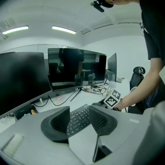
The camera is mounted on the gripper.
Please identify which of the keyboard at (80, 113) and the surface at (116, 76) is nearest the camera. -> For the keyboard at (80, 113) versus the surface at (116, 76), closer to the camera is the keyboard at (80, 113).
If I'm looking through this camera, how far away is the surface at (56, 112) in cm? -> In this image, the depth of the surface at (56, 112) is roughly 7.3 centimeters.
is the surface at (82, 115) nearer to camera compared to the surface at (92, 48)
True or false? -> True
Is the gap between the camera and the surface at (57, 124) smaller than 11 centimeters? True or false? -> True
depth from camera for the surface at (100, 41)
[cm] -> In camera coordinates, the surface at (100, 41) has a depth of 223.7 centimeters.
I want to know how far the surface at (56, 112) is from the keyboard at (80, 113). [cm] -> The estimated distance from the keyboard at (80, 113) to the surface at (56, 112) is 26.2 centimeters.
